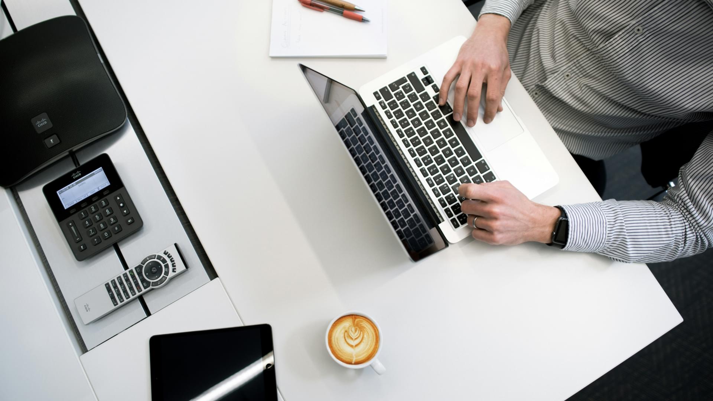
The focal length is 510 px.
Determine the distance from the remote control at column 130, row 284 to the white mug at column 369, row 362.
40.6 cm
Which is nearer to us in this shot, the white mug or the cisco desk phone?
The white mug
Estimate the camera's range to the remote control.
81.2 cm
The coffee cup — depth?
73.9 cm
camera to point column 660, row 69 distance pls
81.9 cm
